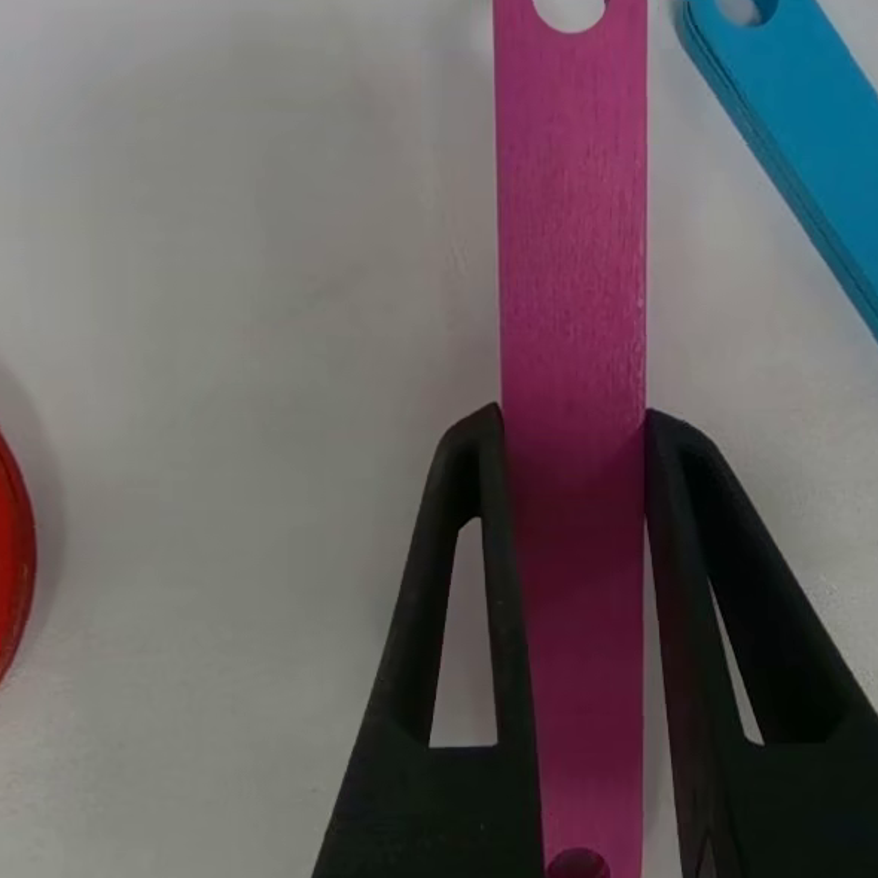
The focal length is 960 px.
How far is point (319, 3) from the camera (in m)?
0.143
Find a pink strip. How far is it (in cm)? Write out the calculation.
Pixel: (570, 177)
Edges: (506, 433), (643, 433)
Span in pixels = 643 − 506 = 137 px
Real span ≈ 1.7 cm
Depth = focal length × real span / span in pixels = 960 × 1.7 / 137 = 11.9 cm
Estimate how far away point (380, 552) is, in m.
0.139
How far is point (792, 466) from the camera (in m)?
0.147
